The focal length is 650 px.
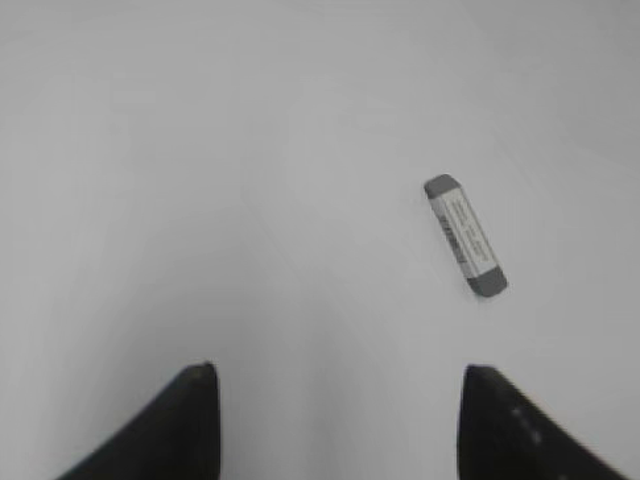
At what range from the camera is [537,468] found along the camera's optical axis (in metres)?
0.083

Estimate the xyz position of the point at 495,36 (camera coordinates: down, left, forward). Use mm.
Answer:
(-110, -95, 352)

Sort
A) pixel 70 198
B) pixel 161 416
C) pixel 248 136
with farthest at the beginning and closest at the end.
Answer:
pixel 248 136
pixel 70 198
pixel 161 416

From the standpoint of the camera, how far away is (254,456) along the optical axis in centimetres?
28.3

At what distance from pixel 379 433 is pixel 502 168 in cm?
15.0

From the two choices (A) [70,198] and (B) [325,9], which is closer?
(A) [70,198]

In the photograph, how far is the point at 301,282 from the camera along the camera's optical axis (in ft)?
0.987

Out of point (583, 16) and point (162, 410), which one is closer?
point (162, 410)

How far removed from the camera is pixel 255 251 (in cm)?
29.7

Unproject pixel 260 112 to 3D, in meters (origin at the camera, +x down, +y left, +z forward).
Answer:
(-0.061, 0.028, 0.309)

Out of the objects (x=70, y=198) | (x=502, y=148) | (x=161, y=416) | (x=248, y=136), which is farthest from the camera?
(x=502, y=148)

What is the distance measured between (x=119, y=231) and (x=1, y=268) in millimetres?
48

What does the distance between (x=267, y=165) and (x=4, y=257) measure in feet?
0.388

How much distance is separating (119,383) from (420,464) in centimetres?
14.1

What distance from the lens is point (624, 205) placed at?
0.358 metres

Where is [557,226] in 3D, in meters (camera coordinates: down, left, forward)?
(-0.007, -0.126, 0.344)

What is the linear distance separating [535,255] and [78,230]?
0.731ft

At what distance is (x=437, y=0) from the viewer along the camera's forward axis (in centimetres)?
34.6

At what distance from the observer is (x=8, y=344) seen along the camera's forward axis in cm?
26.4

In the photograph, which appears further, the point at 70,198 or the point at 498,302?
the point at 498,302

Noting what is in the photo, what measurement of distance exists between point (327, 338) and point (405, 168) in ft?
0.308

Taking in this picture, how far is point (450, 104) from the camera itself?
33.8cm

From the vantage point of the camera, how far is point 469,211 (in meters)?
0.320
